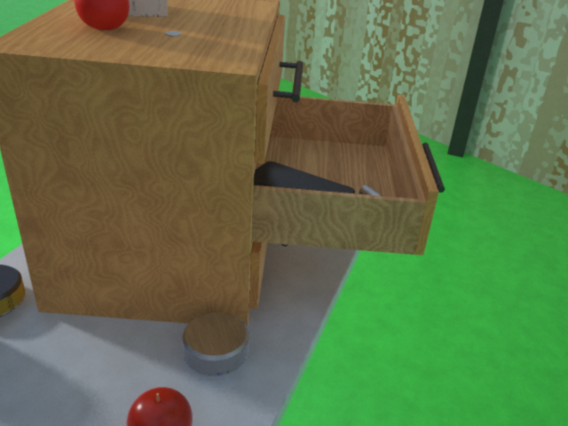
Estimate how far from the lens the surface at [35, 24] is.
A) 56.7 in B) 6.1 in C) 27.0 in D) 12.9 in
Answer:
C
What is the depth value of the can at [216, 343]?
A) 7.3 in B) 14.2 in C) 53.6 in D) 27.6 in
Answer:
D
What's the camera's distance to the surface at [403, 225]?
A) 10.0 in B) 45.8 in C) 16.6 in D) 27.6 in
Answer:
D
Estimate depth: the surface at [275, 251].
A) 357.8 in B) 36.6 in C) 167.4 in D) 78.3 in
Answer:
B
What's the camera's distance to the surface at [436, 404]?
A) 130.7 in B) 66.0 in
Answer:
B
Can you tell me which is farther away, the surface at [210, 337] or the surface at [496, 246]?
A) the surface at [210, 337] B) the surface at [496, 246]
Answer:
B
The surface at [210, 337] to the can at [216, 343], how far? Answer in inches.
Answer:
0.5 in
